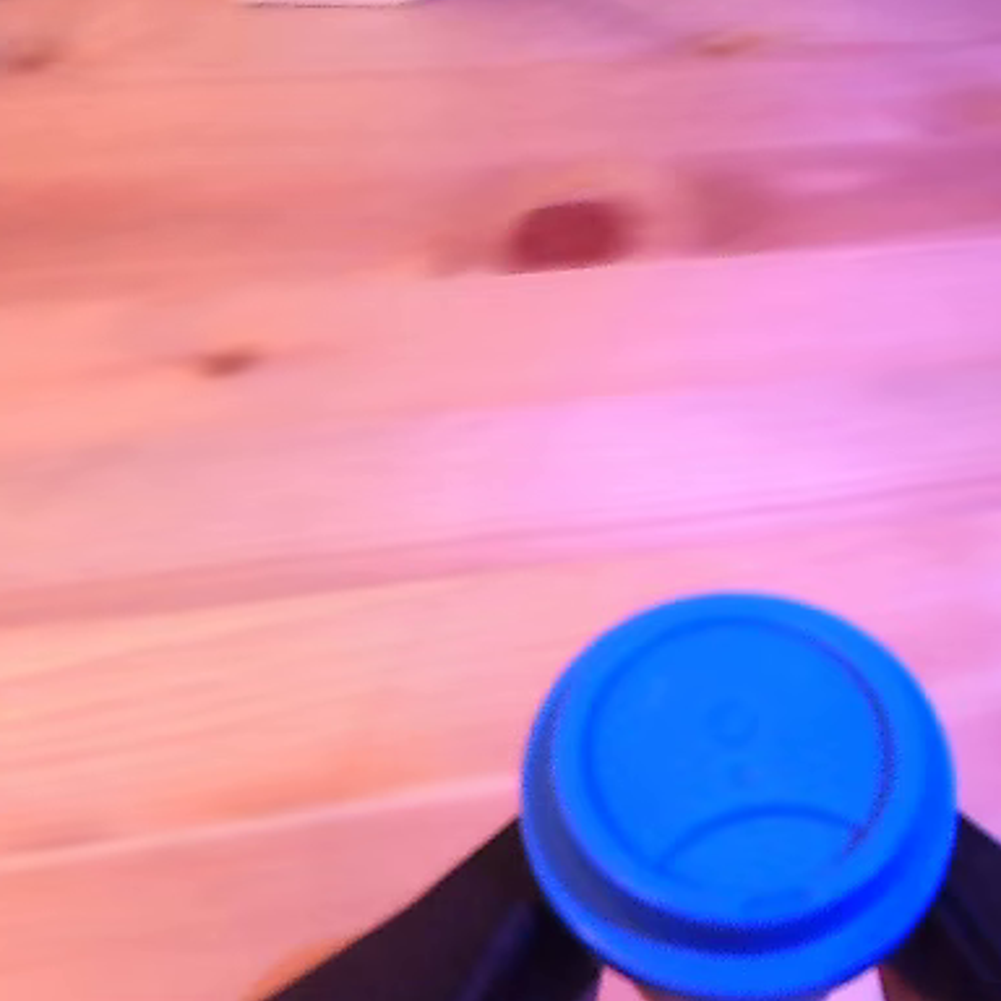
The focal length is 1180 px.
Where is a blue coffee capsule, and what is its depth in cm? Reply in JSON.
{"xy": [736, 793], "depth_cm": 8.5}
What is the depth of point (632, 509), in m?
0.250
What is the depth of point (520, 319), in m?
0.281
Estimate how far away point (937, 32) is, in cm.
36.8
